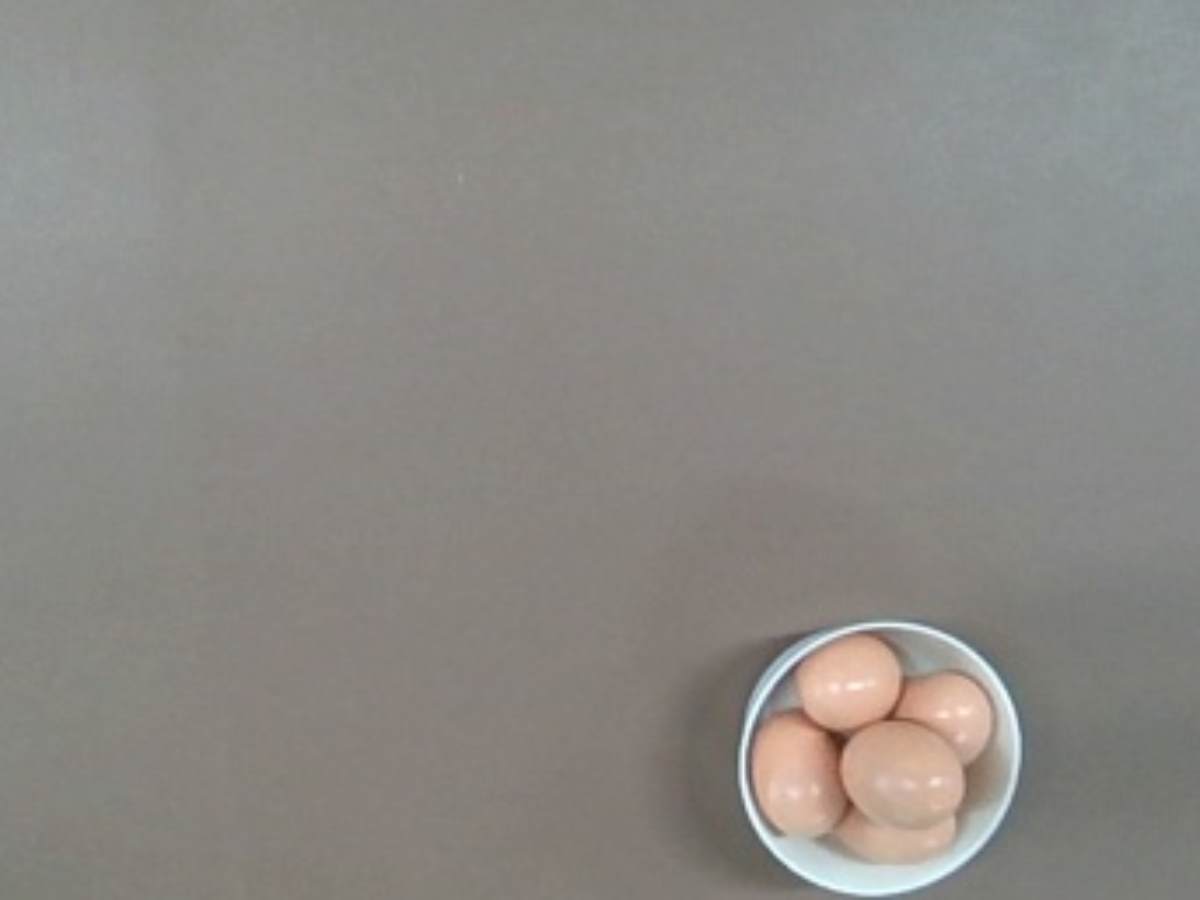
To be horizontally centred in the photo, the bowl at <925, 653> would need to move left.
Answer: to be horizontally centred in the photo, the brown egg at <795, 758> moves left.
